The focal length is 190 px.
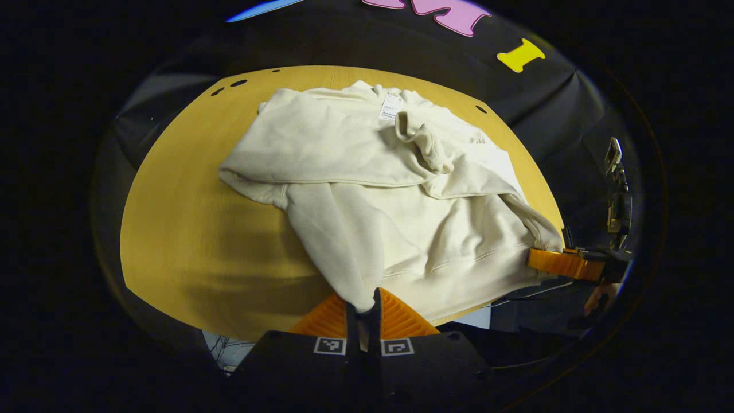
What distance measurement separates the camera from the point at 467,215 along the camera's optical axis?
214 mm

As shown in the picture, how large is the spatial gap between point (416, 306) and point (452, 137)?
1.070 ft

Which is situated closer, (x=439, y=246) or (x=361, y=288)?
(x=361, y=288)

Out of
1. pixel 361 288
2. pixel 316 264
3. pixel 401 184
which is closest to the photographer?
pixel 361 288

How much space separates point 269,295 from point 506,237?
276 millimetres

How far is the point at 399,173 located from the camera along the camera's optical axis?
21.4 cm

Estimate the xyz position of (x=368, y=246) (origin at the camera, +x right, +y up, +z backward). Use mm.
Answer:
(2, -37, -159)

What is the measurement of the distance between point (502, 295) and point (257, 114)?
0.496 m

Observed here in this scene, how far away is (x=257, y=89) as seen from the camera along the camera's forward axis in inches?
11.92

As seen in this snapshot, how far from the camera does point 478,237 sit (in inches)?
7.72

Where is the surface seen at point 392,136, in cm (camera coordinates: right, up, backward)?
(3.7, 11.7, -23.9)

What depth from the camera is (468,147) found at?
0.991 feet

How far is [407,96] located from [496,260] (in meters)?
0.419

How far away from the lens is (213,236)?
15.3cm

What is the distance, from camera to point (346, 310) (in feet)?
0.323

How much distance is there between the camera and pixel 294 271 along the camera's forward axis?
15.9 centimetres

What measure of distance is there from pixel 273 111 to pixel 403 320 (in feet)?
1.096

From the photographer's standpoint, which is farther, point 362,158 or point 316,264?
point 362,158

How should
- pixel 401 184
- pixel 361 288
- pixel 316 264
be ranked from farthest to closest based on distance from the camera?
pixel 401 184, pixel 316 264, pixel 361 288

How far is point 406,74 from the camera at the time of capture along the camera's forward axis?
46.3 cm

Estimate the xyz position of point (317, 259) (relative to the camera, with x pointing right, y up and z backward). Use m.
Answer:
(-0.039, -0.046, -0.140)

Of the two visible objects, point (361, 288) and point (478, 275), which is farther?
point (478, 275)

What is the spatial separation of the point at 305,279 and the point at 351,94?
0.364 meters
